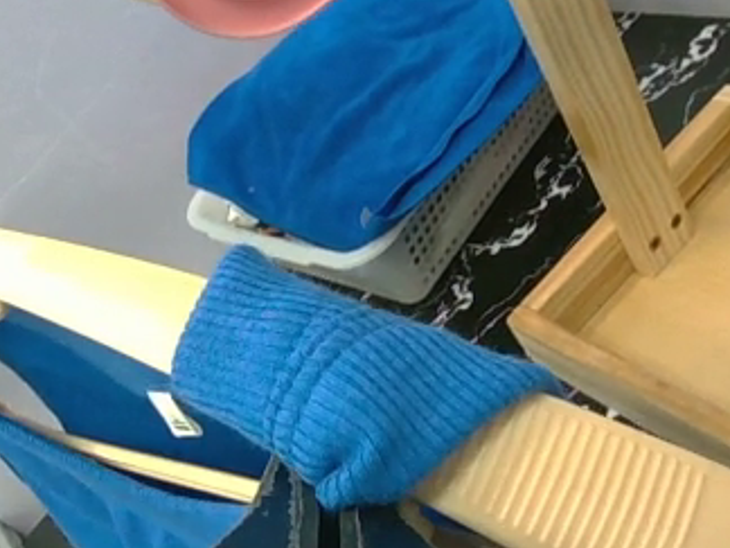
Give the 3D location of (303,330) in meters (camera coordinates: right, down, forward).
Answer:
(-0.009, 0.008, 0.120)

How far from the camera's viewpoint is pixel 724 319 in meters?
0.572

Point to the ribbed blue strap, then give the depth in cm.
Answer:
[334,377], 11.3 cm

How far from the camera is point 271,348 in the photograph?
120 mm

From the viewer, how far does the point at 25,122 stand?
0.773 m

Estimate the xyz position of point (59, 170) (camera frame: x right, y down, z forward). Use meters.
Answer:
(-0.276, -0.093, 0.801)

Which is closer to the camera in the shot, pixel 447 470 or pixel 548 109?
pixel 447 470

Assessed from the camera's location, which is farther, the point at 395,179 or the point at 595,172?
the point at 395,179

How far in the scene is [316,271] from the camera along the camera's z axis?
0.806 metres

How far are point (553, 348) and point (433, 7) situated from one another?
15.04 inches

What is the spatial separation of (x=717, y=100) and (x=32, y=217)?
576mm

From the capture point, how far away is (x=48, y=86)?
0.778 m

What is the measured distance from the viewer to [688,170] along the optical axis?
2.060ft

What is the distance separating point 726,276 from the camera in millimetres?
592

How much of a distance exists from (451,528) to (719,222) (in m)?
0.560

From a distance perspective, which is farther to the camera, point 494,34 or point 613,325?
point 494,34

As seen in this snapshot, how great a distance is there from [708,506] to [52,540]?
78.4cm

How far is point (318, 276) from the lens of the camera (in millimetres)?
815
